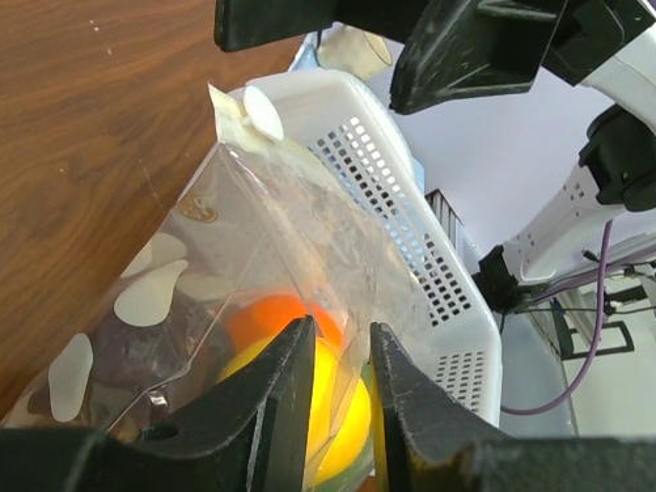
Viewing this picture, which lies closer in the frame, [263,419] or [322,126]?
[263,419]

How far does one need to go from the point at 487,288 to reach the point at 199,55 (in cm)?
47.2

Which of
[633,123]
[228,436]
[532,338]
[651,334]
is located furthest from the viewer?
[651,334]

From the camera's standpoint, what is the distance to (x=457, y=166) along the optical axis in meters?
0.95

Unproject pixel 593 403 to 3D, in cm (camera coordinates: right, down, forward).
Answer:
(142.2, 84.5, 260.7)

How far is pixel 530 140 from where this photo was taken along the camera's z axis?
889 mm

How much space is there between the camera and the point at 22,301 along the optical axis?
0.28m

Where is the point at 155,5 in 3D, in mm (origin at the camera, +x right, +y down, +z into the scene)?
(-164, -230, 498)

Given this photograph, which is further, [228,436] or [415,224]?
[415,224]

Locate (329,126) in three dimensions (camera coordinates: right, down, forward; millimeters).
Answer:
(2, -125, 536)

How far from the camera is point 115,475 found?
4.2cm

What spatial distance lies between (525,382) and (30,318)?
0.87 metres

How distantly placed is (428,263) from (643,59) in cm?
29.9

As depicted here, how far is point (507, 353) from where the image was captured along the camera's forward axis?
2.996 ft

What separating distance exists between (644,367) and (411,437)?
10.294 ft

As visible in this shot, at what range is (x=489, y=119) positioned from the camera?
0.88m

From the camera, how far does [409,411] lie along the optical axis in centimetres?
8.1

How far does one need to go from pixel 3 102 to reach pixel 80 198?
0.07 metres

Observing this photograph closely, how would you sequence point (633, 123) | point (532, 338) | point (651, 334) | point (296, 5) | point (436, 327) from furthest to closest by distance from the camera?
point (651, 334), point (532, 338), point (436, 327), point (633, 123), point (296, 5)

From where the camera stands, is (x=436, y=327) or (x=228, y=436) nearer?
(x=228, y=436)

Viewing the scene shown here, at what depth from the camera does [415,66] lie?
11.8 centimetres

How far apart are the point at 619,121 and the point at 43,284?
48.7 cm

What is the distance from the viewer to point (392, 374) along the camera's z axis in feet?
0.32
